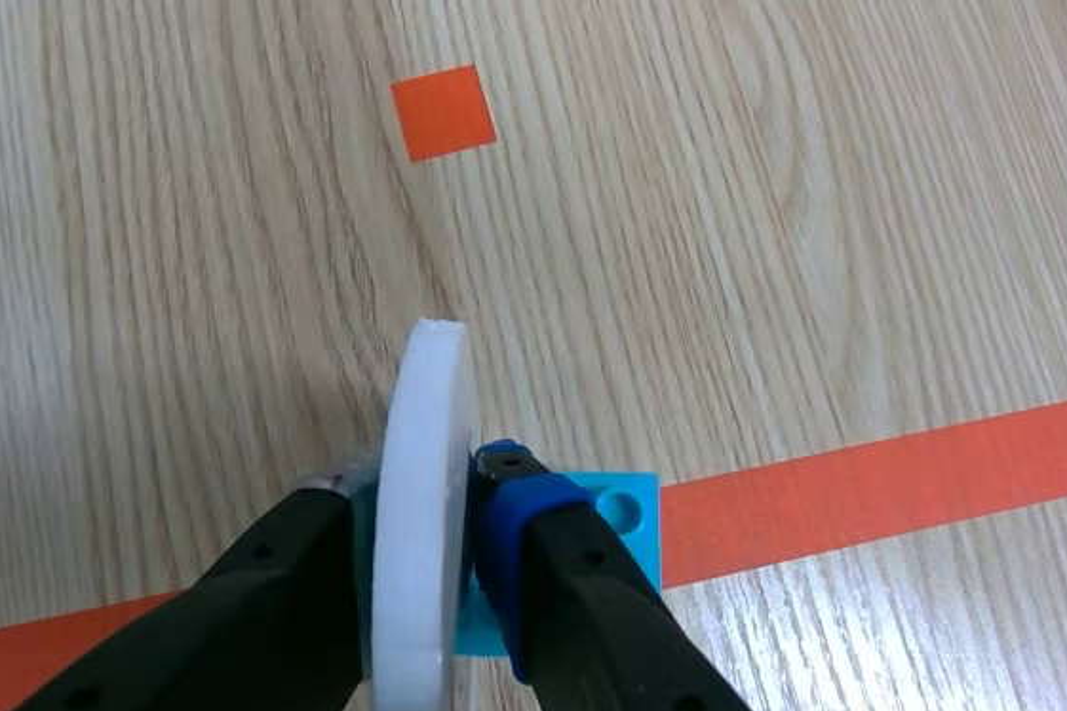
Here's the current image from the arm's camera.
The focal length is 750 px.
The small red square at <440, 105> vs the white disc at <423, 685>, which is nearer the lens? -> white disc
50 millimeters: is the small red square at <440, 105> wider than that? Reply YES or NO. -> NO
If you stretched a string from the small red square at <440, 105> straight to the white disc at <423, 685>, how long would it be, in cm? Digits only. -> 14
